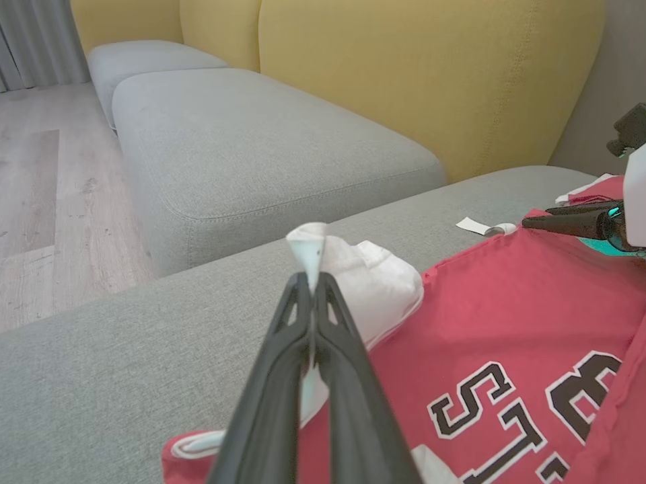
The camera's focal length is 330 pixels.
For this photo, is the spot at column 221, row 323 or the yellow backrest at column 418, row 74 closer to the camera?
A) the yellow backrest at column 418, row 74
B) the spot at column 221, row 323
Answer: B
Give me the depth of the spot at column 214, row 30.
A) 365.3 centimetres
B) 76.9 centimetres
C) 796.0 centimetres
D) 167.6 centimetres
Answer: D
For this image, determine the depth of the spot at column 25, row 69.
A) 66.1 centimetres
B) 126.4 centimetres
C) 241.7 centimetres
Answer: C
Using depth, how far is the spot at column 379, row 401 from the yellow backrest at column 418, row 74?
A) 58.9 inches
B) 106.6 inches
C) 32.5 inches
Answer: C
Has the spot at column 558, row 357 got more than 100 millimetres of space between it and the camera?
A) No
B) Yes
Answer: B
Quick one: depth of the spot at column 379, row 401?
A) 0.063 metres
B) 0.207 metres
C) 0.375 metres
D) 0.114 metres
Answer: A
